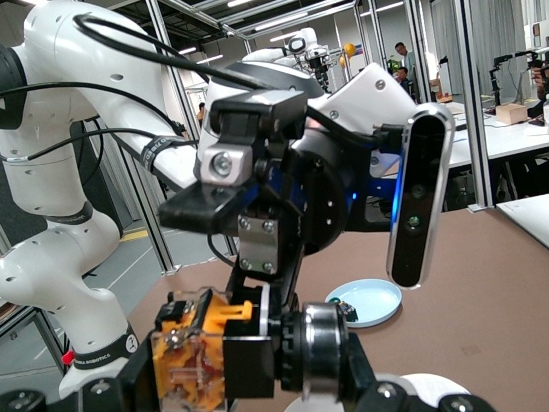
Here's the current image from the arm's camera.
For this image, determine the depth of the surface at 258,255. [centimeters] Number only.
20.6
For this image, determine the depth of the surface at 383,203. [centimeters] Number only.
24.4
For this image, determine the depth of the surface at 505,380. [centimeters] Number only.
61.4
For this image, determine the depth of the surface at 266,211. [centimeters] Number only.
19.6
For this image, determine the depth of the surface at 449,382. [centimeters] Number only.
45.1
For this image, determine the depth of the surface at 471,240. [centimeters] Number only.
108.3
